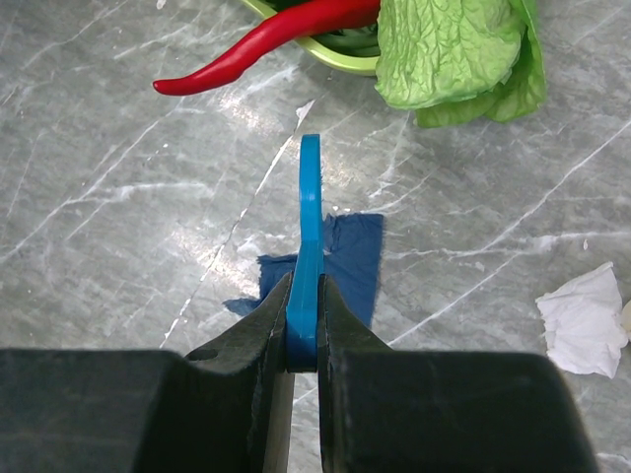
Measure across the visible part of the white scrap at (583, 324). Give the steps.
True size ≈ 7.4 cm
Edge pixels: (574, 279), (594, 372)
Size in pixels = √((594 − 574)² + (372 − 279)²) = 95 px
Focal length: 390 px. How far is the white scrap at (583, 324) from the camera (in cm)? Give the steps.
Distance = focal length × true size ÷ size in pixels = 390 × 7.4 ÷ 95 = 30.4 cm
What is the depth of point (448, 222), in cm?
32.9
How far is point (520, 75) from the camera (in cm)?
20.9
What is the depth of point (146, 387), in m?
0.031
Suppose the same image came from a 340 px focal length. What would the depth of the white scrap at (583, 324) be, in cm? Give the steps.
Distance = focal length × true size ÷ size in pixels = 340 × 7.4 ÷ 95 = 26.5 cm
